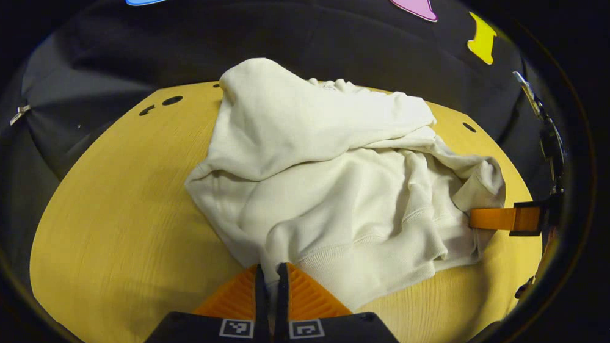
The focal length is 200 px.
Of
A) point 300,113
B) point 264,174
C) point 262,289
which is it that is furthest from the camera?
point 300,113

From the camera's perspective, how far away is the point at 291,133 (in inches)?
8.63

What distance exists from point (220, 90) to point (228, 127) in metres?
0.248

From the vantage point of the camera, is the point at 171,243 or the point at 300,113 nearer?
the point at 171,243

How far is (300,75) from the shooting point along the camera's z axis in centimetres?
46.0

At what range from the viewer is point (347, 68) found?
1.386 feet

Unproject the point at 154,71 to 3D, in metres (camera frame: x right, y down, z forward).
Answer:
(-0.408, -0.345, 0.362)

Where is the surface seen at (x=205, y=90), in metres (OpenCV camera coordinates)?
(-0.241, -0.241, 0.411)

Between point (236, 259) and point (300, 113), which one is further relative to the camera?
point (300, 113)

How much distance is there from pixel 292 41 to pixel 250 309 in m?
0.509

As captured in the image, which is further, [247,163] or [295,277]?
[247,163]

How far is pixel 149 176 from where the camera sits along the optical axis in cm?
19.3

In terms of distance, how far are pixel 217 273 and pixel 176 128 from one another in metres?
0.282

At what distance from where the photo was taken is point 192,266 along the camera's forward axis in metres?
0.124

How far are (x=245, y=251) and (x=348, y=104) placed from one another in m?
0.273

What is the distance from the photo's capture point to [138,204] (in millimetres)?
160

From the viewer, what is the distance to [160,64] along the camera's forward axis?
349 mm

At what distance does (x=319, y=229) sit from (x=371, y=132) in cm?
16.8

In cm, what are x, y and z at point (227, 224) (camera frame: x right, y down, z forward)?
(-6.5, 5.1, 14.9)

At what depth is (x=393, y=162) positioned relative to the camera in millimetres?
234

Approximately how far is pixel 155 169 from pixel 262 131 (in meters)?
0.155

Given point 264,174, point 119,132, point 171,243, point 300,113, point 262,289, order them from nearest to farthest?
point 262,289, point 171,243, point 264,174, point 300,113, point 119,132

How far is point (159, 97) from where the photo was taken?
39.1cm
